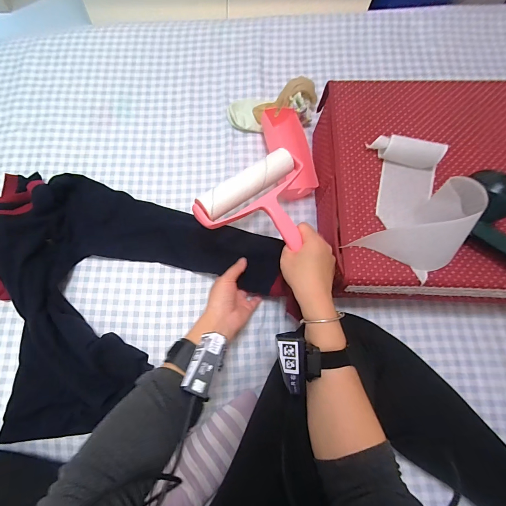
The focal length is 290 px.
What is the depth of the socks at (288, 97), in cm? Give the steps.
Edges: (231, 125), (316, 92)
Physical size ≈ 17.9 cm
Size in the image = √((316 − 231)² + (125 − 92)²) = 91 px
Distance = focal length × physical size / size in the image = 290 × 17.9 / 91 = 57.0 cm
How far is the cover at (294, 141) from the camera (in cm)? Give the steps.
Edges: (275, 107), (300, 198)
Physical size ≈ 17.8 cm
Size in the image = √((300 − 275)² + (198 − 107)²) = 94 px
Distance = focal length × physical size / size in the image = 290 × 17.8 / 94 = 54.9 cm
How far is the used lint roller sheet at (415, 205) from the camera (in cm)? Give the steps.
Edges: (446, 144), (391, 259)
Physical size ≈ 17.1 cm
Size in the image = √((446 − 391)² + (259 − 144)²) = 127 px
Distance = focal length × physical size / size in the image = 290 × 17.1 / 127 = 39.0 cm
